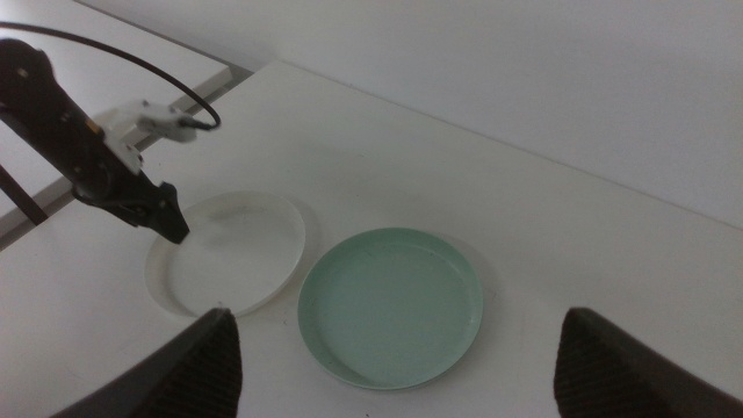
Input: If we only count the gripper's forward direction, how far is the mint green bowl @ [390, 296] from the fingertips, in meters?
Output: Something like 0.384 meters.
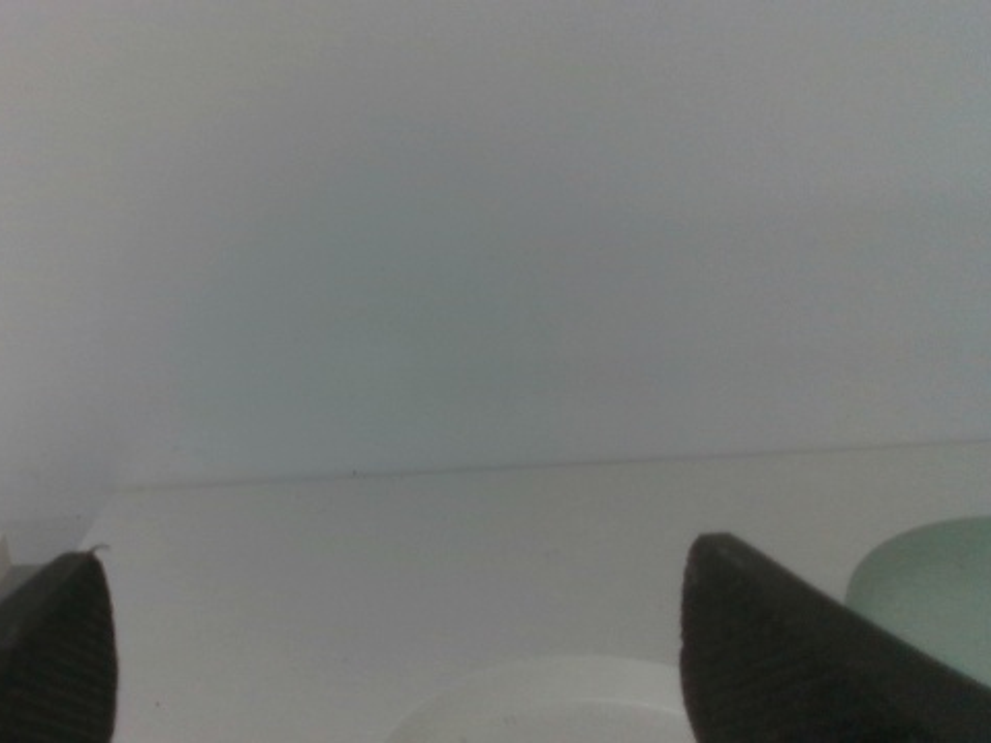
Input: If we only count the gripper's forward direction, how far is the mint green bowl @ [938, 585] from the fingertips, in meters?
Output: Something like 0.287 meters.
